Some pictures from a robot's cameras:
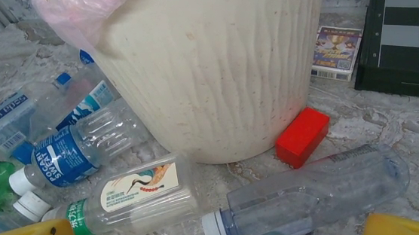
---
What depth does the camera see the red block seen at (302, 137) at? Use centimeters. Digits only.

30.6

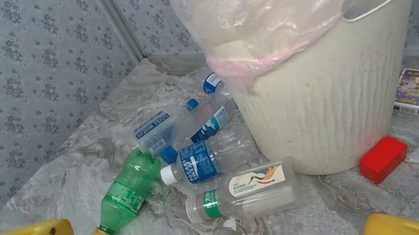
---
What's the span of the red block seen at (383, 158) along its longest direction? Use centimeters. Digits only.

6.9

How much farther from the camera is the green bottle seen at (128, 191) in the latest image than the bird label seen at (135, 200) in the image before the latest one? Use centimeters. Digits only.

20.9

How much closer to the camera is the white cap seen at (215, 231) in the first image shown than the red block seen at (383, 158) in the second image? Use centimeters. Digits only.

13.5

